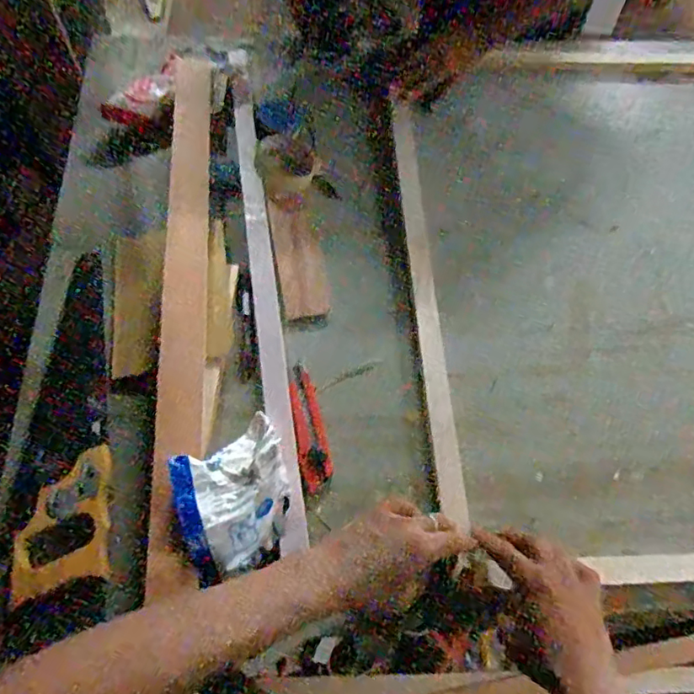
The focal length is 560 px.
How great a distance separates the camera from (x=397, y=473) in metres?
0.599

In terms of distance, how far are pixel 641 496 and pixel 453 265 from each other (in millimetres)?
347

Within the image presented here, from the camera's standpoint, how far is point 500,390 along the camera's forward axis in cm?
66.4

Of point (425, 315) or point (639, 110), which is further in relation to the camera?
point (639, 110)

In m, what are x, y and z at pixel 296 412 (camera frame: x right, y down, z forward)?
(-0.056, 0.072, 0.624)

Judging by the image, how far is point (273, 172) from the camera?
790 mm

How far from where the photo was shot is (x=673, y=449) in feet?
2.136

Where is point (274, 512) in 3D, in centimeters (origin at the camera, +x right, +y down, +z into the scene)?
(-7.1, 16.2, 55.0)

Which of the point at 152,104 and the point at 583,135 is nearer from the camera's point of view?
the point at 152,104

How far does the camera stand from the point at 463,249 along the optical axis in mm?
758

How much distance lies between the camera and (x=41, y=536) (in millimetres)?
535

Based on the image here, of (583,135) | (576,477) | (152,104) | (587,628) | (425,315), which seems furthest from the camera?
(583,135)

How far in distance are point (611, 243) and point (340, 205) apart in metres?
0.378

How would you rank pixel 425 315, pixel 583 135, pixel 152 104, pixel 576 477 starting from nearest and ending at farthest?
pixel 576 477 < pixel 425 315 < pixel 152 104 < pixel 583 135

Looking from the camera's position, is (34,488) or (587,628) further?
(34,488)

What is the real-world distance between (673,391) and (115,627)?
64.5 centimetres

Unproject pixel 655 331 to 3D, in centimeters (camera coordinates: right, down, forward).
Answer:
(39.3, -2.0, 72.3)

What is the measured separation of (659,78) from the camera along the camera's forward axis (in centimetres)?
93.3

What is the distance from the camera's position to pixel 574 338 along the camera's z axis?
0.713 metres

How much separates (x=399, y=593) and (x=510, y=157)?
65.5cm

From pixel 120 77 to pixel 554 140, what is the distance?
0.675 m

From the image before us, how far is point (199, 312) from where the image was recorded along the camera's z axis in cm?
65.0

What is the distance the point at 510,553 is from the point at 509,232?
17.37 inches
